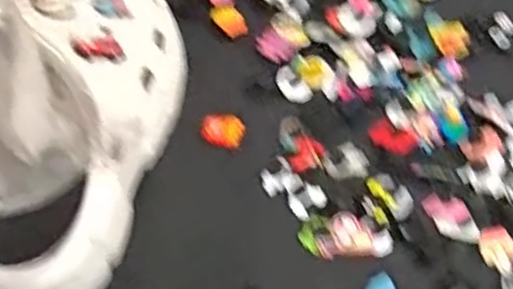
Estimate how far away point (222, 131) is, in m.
0.458
